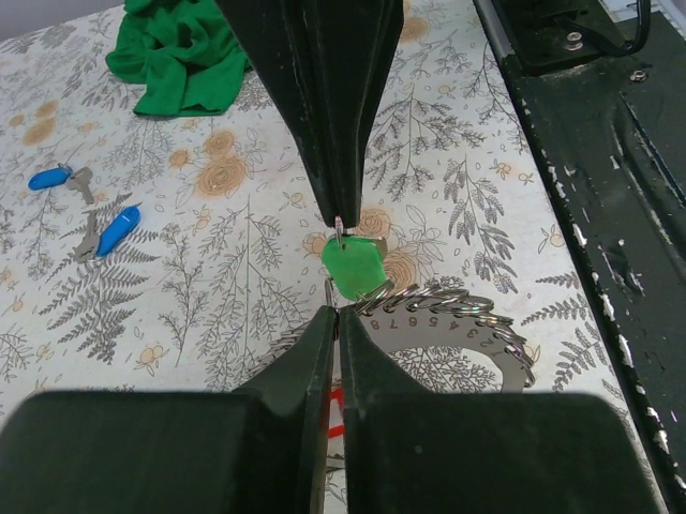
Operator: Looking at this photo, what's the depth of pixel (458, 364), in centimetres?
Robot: About 22.3 centimetres from the camera.
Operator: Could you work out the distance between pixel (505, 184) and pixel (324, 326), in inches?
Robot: Estimated: 7.9 inches.
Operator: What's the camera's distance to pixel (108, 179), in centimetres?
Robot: Its depth is about 37.8 centimetres.
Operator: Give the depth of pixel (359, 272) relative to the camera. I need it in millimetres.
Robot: It's about 162 millimetres away.
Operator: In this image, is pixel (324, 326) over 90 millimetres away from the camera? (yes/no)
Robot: yes
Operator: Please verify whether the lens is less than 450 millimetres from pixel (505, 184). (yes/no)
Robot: yes
